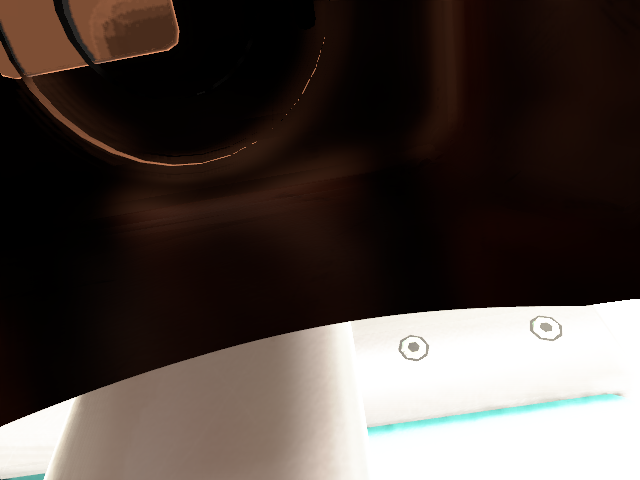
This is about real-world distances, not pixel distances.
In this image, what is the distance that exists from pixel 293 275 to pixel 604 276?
1.6 centimetres

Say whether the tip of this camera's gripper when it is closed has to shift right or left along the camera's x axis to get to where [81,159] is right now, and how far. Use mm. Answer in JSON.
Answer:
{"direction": "left", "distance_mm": 19}

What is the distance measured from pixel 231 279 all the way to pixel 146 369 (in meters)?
0.011

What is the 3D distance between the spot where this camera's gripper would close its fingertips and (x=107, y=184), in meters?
0.100

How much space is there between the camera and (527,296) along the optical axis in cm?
1.9

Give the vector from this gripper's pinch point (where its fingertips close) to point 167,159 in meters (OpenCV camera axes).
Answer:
(-0.007, 0.015, -0.097)

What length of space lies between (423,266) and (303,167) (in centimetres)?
3.5

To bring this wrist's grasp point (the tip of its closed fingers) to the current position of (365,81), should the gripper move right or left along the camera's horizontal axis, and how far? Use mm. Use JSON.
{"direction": "right", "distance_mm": 19}

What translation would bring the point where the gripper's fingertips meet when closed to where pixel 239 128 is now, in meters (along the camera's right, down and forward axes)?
(0.003, 0.011, -0.098)

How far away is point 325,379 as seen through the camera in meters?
0.045

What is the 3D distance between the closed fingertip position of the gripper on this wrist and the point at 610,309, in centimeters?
23.7

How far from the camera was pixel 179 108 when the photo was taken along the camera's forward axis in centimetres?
5.8

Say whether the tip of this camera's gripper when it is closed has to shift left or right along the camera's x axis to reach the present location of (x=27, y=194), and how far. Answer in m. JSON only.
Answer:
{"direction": "left", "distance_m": 0.027}

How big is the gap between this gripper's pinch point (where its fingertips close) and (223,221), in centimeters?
11.3

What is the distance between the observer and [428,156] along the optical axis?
53 mm

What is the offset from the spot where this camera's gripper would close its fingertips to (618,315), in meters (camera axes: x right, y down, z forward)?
(0.202, 0.074, 0.123)

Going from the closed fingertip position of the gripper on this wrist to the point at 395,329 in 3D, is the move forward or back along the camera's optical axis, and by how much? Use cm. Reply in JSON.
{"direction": "back", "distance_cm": 8.3}

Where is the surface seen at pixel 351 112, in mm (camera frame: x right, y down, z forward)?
(4, -17, 58)
